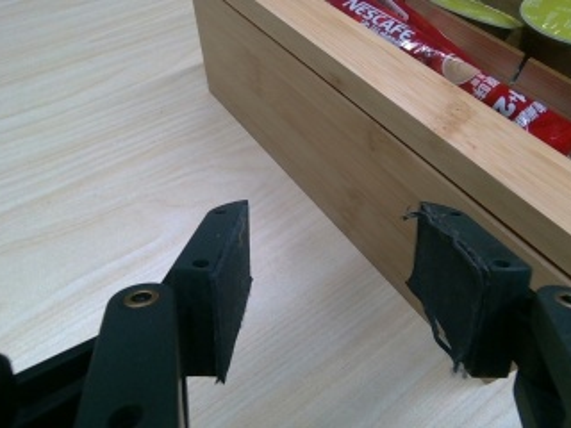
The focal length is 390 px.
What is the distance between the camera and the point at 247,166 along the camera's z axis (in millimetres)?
221

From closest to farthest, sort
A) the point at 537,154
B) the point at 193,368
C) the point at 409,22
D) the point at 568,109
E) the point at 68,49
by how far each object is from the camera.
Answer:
the point at 193,368 → the point at 537,154 → the point at 568,109 → the point at 409,22 → the point at 68,49

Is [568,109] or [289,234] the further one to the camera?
[289,234]

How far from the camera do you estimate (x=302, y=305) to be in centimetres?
17.3

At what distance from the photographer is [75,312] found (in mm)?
172

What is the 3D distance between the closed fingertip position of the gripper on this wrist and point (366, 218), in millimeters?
61

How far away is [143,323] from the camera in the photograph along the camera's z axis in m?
0.063

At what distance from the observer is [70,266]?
0.185 meters

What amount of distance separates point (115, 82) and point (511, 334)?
0.907ft

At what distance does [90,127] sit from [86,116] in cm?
1.1

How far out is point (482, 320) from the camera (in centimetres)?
7.3

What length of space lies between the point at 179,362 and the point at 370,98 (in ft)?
0.345

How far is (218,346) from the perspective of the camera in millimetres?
77

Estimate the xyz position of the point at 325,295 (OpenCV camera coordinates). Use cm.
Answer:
(1.8, 3.7, 17.5)

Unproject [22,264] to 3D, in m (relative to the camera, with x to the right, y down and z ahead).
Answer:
(-0.123, 0.024, 0.186)

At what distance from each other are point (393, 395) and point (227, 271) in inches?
4.19

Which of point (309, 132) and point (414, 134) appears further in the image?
point (309, 132)

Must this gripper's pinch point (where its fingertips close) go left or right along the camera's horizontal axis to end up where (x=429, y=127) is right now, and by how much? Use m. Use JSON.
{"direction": "right", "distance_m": 0.029}

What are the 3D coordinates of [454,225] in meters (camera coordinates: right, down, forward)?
(0.038, 0.003, 0.087)

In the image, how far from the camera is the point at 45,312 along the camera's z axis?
17.2 cm

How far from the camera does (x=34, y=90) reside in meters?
0.264

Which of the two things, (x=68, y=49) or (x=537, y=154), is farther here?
(x=68, y=49)

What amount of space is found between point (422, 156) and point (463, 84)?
4.0 cm

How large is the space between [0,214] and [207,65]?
5.53 inches

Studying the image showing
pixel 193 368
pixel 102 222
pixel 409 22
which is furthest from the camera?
pixel 102 222

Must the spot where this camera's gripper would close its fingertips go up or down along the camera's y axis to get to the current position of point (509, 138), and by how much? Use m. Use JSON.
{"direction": "up", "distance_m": 0.030}

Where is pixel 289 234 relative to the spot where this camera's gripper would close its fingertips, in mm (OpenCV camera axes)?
(-12, 3, 82)
